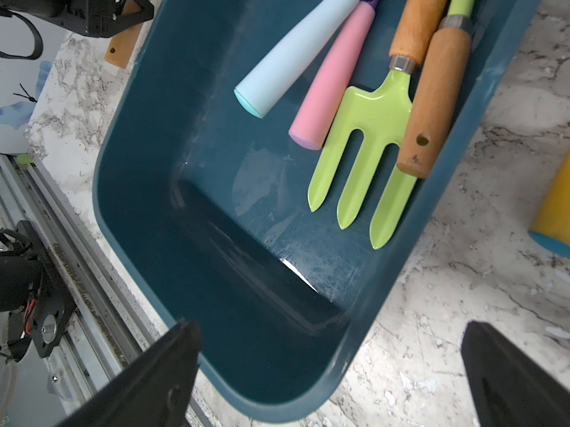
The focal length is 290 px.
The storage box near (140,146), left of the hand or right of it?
left
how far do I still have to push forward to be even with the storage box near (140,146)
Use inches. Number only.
6.8
